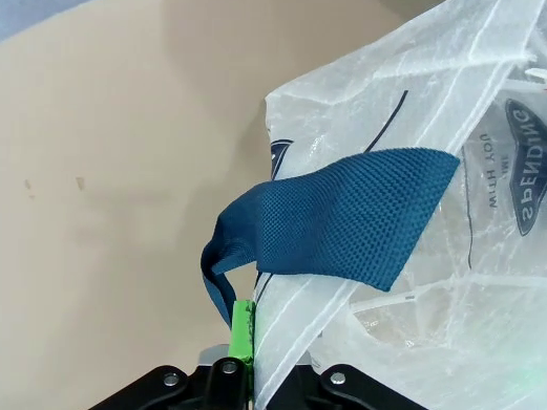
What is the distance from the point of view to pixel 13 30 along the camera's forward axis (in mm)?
1106

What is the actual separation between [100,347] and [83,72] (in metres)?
0.277

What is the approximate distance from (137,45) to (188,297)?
258 mm

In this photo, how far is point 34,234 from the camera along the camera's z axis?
0.324m

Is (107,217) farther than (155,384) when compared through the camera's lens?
Yes

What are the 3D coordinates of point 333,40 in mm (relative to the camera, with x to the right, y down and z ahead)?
(66, -180, 387)

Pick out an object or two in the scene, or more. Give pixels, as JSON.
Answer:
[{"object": "navy strap", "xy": [336, 216]}]

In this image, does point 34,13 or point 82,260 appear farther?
point 34,13

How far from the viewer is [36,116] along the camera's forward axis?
32.6cm

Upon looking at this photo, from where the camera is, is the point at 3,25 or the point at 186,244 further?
the point at 3,25

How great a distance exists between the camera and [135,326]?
341 mm

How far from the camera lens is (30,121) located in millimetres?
325

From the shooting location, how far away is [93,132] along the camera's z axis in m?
0.338

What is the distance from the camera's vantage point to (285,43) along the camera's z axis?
1.235ft

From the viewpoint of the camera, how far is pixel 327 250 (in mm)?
99

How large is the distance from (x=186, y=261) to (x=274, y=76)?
8.04 inches

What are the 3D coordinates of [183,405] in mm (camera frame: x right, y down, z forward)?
(-23, 52, 87)

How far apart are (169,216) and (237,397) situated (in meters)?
0.283
